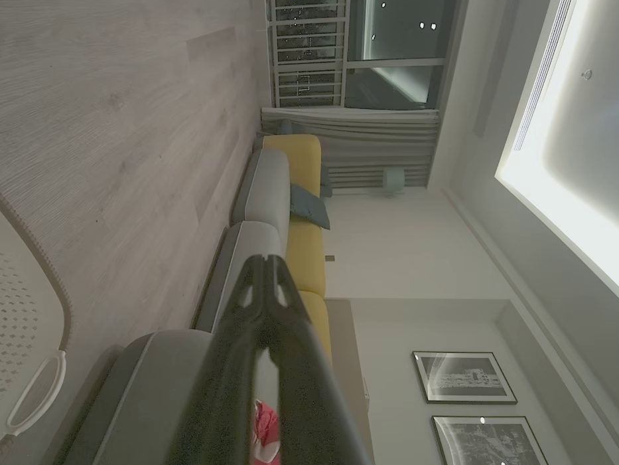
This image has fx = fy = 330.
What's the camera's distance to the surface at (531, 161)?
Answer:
~11.6ft
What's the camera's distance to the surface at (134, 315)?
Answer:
~3.0ft
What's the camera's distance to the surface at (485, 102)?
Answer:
~12.8ft
